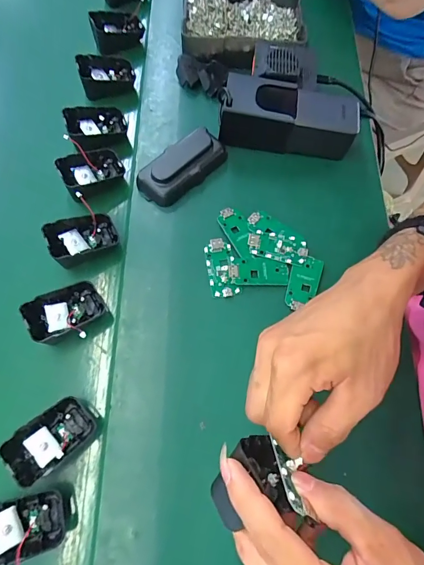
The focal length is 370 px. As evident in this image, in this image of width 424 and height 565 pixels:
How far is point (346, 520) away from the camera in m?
0.206

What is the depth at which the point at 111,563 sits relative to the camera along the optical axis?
31.1 centimetres

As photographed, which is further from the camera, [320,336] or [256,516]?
[320,336]

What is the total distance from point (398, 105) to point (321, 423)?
664 millimetres

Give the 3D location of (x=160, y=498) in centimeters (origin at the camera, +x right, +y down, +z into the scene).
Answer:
(-4.4, 18.3, 32.6)

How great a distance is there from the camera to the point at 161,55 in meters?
0.501

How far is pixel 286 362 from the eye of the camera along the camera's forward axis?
0.218 meters

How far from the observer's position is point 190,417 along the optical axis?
1.144 feet

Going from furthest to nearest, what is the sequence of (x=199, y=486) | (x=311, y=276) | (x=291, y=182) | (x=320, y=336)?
(x=291, y=182) → (x=311, y=276) → (x=199, y=486) → (x=320, y=336)

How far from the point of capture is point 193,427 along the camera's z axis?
0.346m

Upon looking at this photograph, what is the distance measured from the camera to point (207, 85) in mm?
461

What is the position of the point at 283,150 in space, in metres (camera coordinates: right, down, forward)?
(0.086, -0.160, 0.443)

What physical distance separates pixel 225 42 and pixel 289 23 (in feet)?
0.341

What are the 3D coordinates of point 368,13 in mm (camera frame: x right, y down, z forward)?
(249, -428, 571)

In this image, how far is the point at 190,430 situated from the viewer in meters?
0.345

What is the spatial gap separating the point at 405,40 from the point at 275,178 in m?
0.402

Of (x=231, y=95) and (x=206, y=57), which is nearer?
(x=231, y=95)

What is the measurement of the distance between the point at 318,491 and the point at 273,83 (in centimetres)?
40.1

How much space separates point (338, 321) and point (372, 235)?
23.2 cm

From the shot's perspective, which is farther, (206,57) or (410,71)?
(410,71)

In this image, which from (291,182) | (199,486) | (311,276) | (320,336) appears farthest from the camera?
(291,182)

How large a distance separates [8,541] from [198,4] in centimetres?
62.7

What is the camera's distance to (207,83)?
0.457 meters
